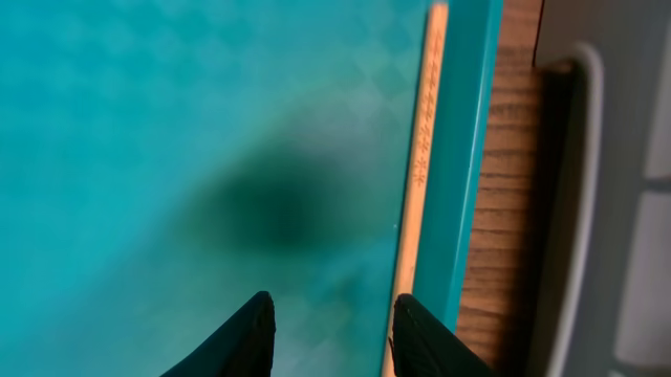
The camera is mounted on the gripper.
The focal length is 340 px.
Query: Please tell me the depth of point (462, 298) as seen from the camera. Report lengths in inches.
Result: 5.6
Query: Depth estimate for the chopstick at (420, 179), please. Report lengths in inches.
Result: 5.3
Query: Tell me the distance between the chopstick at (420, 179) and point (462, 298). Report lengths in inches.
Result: 2.1
